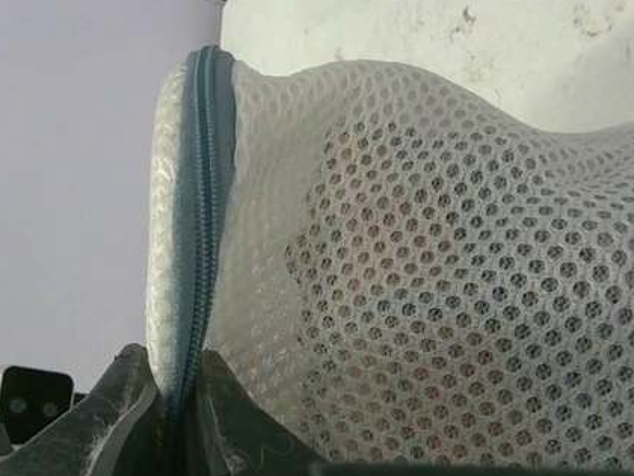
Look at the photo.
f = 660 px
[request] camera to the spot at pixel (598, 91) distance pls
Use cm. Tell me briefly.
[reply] Its depth is about 26.7 centimetres.
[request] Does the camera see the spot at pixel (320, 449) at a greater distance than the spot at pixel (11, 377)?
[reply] No
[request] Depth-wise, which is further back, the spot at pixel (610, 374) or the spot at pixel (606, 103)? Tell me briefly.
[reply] The spot at pixel (606, 103), it's more distant.
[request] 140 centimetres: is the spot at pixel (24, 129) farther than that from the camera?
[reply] No
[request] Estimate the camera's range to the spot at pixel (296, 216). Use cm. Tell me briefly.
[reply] Close to 15.6 centimetres.
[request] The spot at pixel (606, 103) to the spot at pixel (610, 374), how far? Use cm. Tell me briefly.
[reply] Around 14.0 centimetres.
